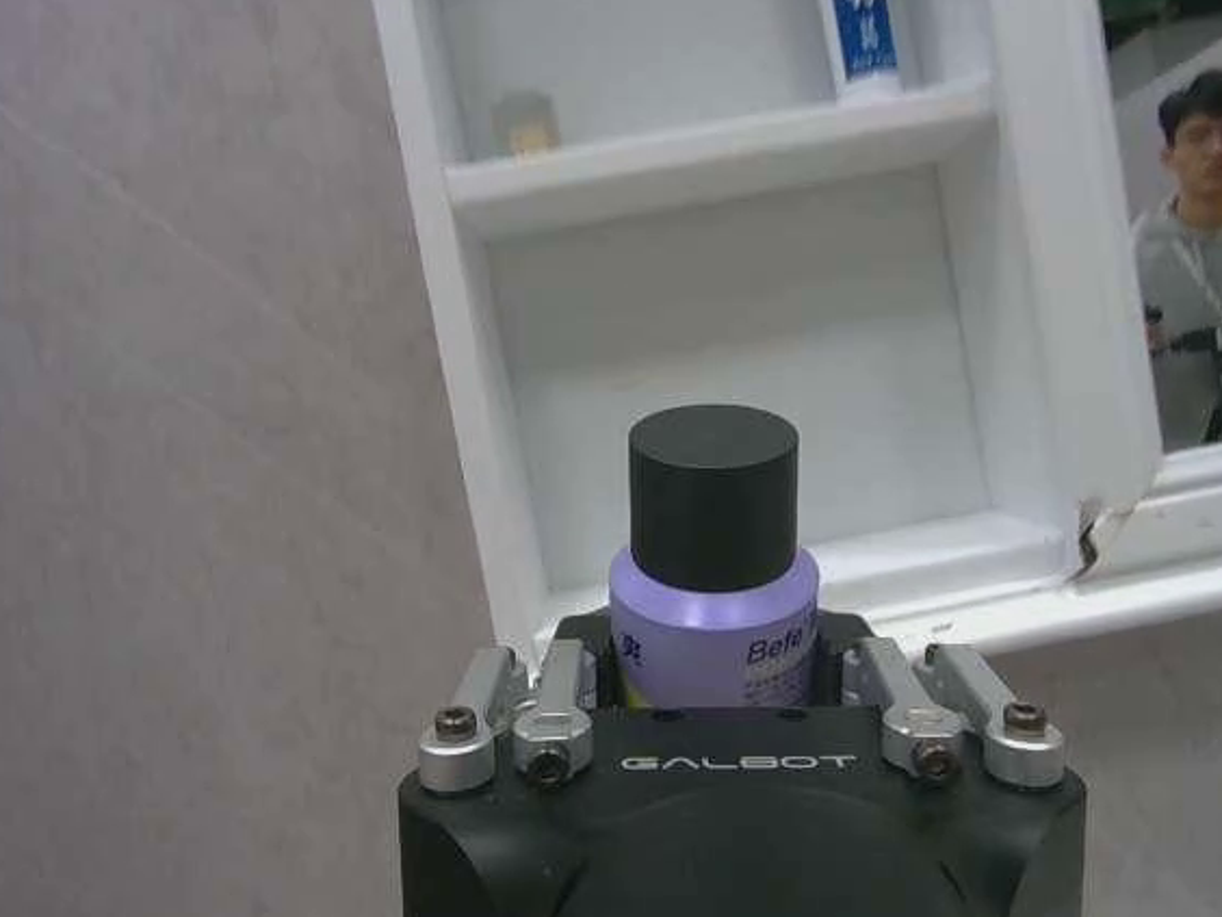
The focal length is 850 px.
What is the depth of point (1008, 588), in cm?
40.4
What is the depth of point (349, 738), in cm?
49.9
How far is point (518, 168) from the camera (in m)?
0.39
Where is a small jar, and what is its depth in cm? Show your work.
Position in the image: (525, 118)
Edge pixels: (490, 128), (556, 117)
Size in the image = sqrt((556 - 490)^2 + (128 - 117)^2) = 67 px
True size: about 3.4 cm
Distance = focal length * true size / size in the image = 850 * 3.4 / 67 = 43.1 cm
